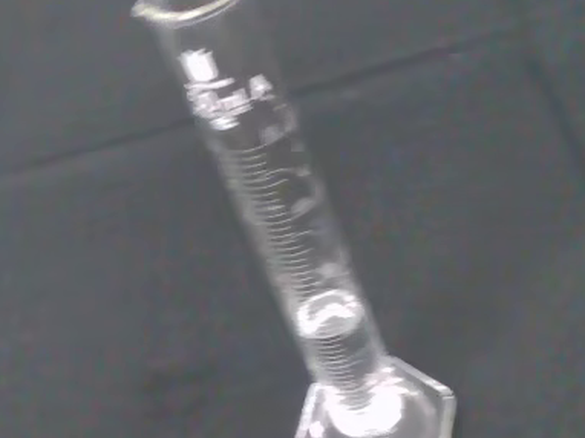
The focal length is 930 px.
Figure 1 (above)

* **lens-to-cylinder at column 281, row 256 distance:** 28.6 centimetres
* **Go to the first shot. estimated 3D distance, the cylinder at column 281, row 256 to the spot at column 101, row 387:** 16.9 centimetres
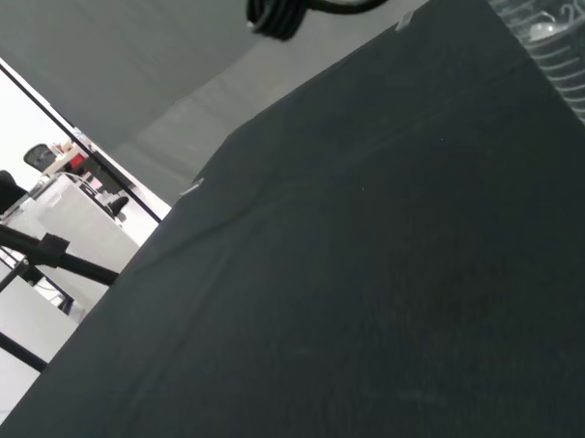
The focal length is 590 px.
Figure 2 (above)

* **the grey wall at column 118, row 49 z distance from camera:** 183.1 centimetres
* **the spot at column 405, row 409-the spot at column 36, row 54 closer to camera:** the spot at column 405, row 409
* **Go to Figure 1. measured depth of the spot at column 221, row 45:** 23.1 centimetres
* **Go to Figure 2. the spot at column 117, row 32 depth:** 178.2 centimetres
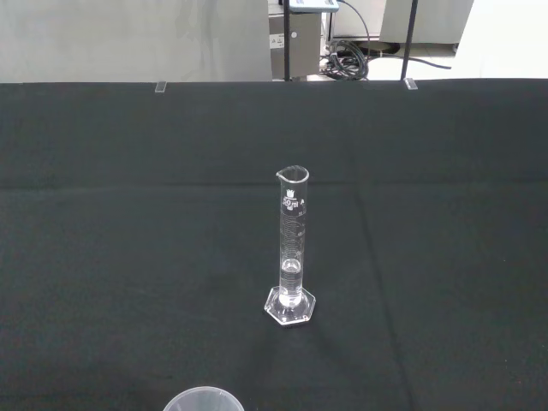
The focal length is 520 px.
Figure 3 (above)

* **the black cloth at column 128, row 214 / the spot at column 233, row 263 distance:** 18.1 centimetres
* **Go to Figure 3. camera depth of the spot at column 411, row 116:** 95.9 centimetres
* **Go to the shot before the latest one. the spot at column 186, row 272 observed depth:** 54.3 centimetres
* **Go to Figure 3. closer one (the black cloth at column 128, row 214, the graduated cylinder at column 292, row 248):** the graduated cylinder
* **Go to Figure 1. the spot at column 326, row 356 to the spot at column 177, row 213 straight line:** 19.6 centimetres
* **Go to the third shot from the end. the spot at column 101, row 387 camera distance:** 41.8 centimetres
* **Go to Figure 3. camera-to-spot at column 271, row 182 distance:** 80.7 centimetres
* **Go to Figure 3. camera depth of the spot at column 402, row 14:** 241.3 centimetres
